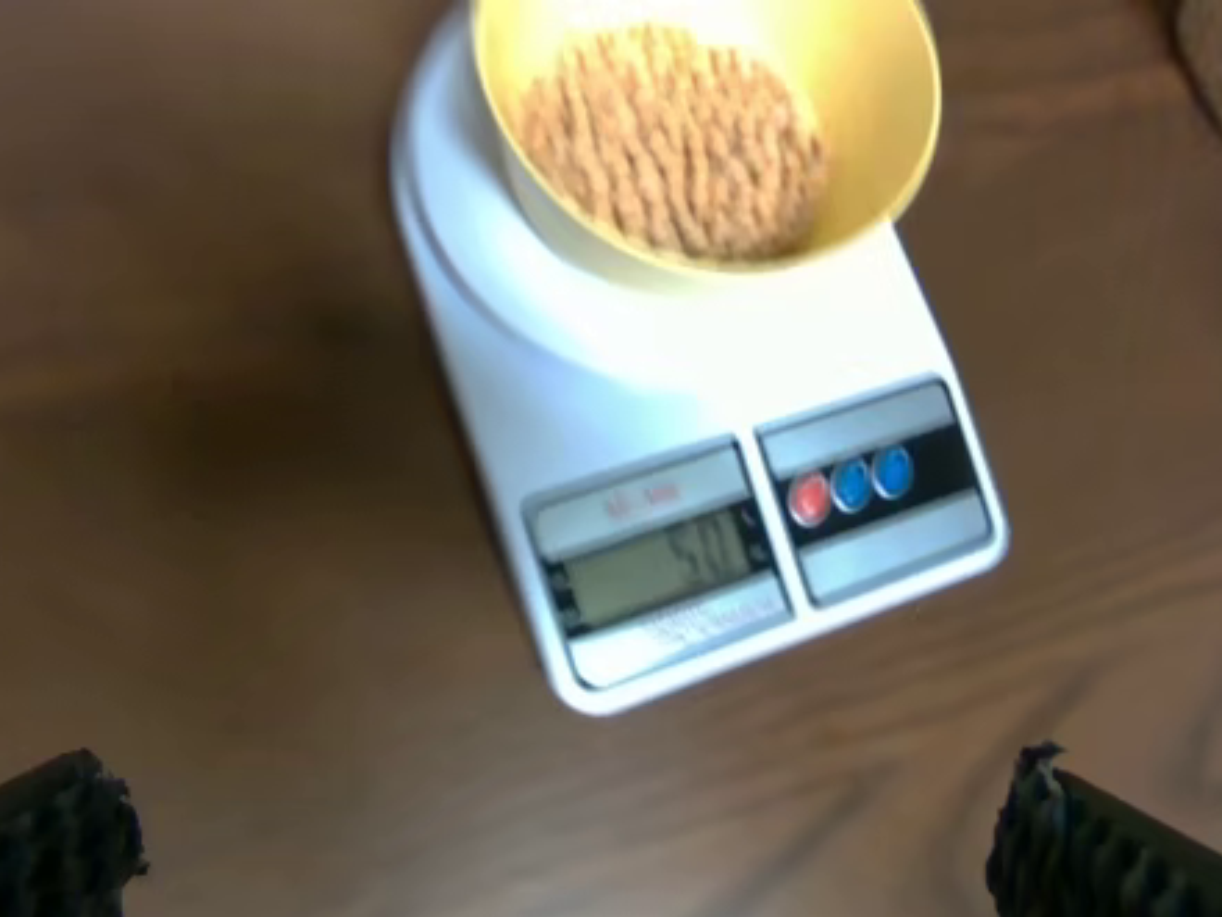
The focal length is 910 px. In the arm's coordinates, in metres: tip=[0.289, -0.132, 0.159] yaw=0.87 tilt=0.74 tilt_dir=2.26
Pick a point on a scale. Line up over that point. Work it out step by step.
Scale: at (740, 487)
Where the gripper would land: (468, 775)
Error right in the picture ≈ 0.074 m
Error up in the picture ≈ 0.082 m
Picture right, in the arm's axes = (cos(yaw), sin(yaw)) = (cos(0.87), sin(0.87)) = (0.645, 0.764)
Picture up, in the arm's axes = (-sin(yaw), cos(yaw)) = (-0.764, 0.645)
Move = error right · picture right + error up · picture up = 0.074 · (0.645, 0.764) + 0.082 · (-0.764, 0.645) = (-0.015, 0.109) m
New position = tip + move = (0.289, -0.132) + (-0.015, 0.109) = (0.274, -0.023) m
Length of the move = √((-0.015)² + 0.109²) = 0.110 m
Already lined up (within 0.02 m)? 0.110 ≥ 0.02, so no
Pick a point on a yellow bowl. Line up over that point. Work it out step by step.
Yellow bowl: at (851, 45)
Where the gripper would land: (468, 775)
Error right in the picture ≈ 0.093 m
Error up in the picture ≈ 0.197 m
Picture right, in the arm's axes = (cos(yaw), sin(yaw)) = (cos(0.87), sin(0.87)) = (0.645, 0.764)
Picture up, in the arm's axes = (-sin(yaw), cos(yaw)) = (-0.764, 0.645)
Move = error right · picture right + error up · picture up = 0.093 · (0.645, 0.764) + 0.197 · (-0.764, 0.645) = (-0.091, 0.198) m
New position = tip + move = (0.289, -0.132) + (-0.091, 0.198) = (0.198, 0.066) m
Length of the move = √((-0.091)² + 0.198²) = 0.218 m
Already lined up (within 0.02 m)? 0.218 ≥ 0.02, so no
